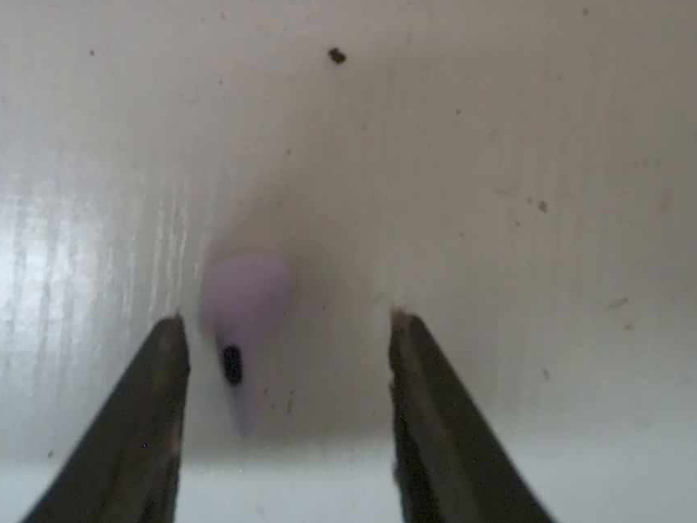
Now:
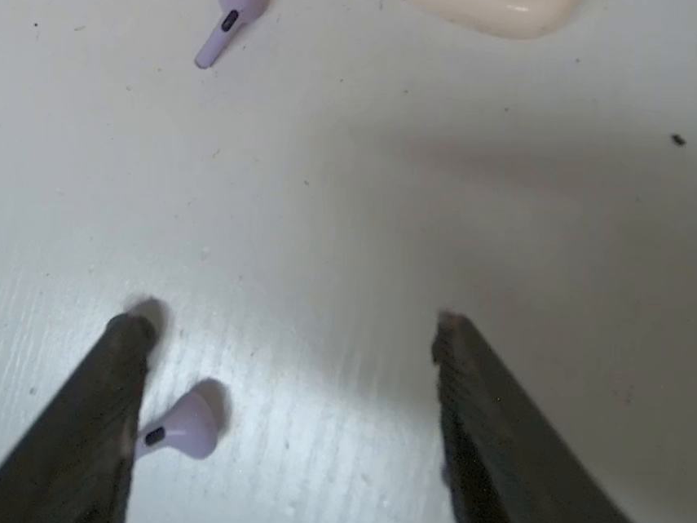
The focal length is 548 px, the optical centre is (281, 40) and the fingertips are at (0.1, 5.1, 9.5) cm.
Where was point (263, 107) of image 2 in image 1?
out of view
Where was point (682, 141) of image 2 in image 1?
[342, 57]
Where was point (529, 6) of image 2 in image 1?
out of view
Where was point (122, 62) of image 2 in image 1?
out of view
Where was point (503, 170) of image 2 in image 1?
[97, 147]
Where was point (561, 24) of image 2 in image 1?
out of view
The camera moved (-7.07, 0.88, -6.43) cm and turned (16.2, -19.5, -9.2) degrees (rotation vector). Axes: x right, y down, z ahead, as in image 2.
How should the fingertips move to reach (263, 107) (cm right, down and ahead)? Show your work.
Match in image 1: out of view, so can't triangulate
Estimated depth ≈ 18.4 cm
Right of the camera = (x - centre x) * depth / focal length = (263 - 281) * 18.4 / 548 = -0.6 cm
Down from the camera = (y - centre y) * depth / focal length = (107 - 40) * 18.4 / 548 = 2.2 cm
From the fingertips = (right, down, depth) - fingertips = (-0.6, 2.2, 18.4) - (0.1, 5.1, 9.5) = (-0.7, -2.9, 8.9) cm
Between the fingers? no
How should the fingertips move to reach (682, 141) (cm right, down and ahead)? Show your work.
Match in image 1: (342, 57)
Lens distortion: small
With the camera's turn undone = (342, 57) rotated by (-16.2, 19.5, 9.2) degrees = (539, 258)
Parallax in x = 539 - 682 = -143 px
Pixels from centre = 539 - 281 = 258 px
Depth = (focal length * move right - pixels from centre * move ahead) / parallax = (548 * (-7.07) - 258 * (-6.43)) / (-143) = (-3874.36 - (-1658.94)) / (-143) = -2215.42 / (-143) = 15.5 cm
Right of the camera ≈ 11.3 cm
Down from the camera ≈ 2.7 cm
From the fingertips = (right, down, depth) - fingertips = (11.3, 2.7, 15.5) - (0.1, 5.1, 9.5) = (11.2, -2.4, 6.0) cm
Between the fingers? no
